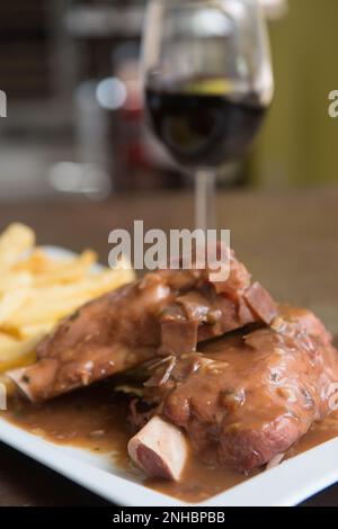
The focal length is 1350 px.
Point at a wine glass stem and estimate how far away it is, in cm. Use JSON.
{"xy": [205, 199], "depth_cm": 104.2}
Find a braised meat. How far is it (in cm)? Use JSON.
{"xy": [142, 328], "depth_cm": 74.9}
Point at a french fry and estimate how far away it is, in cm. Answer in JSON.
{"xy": [65, 298], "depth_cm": 89.4}
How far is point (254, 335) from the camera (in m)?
0.725
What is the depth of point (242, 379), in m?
0.692
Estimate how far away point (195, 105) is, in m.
1.006
